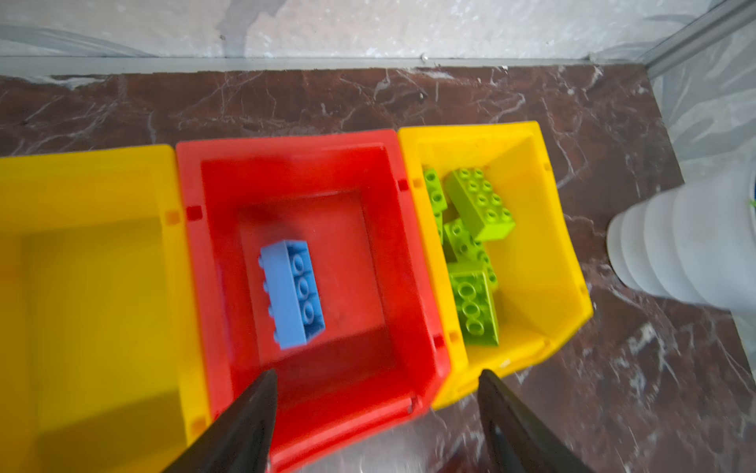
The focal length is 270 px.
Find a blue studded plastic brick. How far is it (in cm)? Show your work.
Pixel: (295, 309)
Edge pixels: (269, 297), (316, 287)
Apparent size = √((316 − 269)² + (297 − 287)²) = 48 px
Physical size ≈ 3.2 cm
Distance = focal length × physical size ÷ apparent size = 270 × 3.2 ÷ 48 = 18.0 cm
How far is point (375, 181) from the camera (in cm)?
19.2
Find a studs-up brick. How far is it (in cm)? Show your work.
Pixel: (489, 220)
Edge pixels: (458, 169), (499, 239)
Apparent size = √((499 − 458)² + (239 − 169)²) = 81 px
Physical size ≈ 6.7 cm
Distance = focal length × physical size ÷ apparent size = 270 × 6.7 ÷ 81 = 22.3 cm
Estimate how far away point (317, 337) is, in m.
0.203
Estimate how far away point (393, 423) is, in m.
0.178
